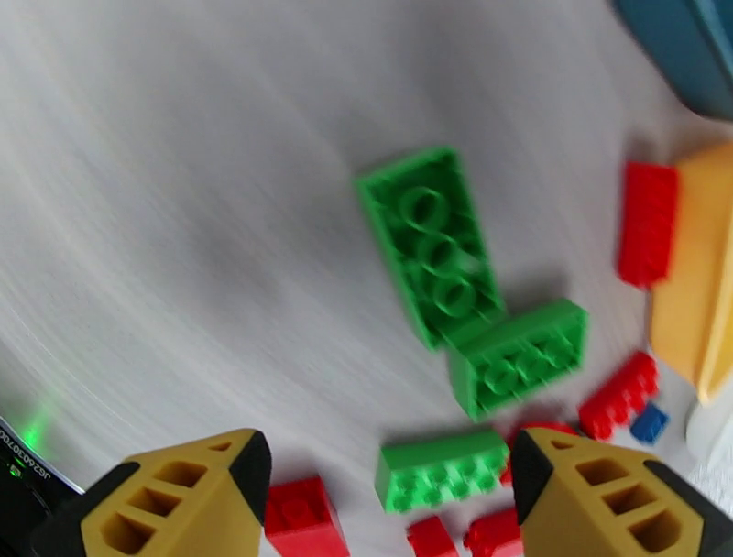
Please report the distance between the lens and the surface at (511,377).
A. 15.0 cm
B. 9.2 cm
A. 15.0 cm
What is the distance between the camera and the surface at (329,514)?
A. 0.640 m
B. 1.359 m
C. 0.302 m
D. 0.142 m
D. 0.142 m
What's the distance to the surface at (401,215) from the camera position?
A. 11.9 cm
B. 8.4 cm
A. 11.9 cm
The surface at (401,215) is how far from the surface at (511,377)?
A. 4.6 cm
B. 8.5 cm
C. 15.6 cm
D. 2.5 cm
B. 8.5 cm
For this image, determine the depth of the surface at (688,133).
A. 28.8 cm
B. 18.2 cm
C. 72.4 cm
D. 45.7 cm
B. 18.2 cm
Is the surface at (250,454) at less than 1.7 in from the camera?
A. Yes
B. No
B. No
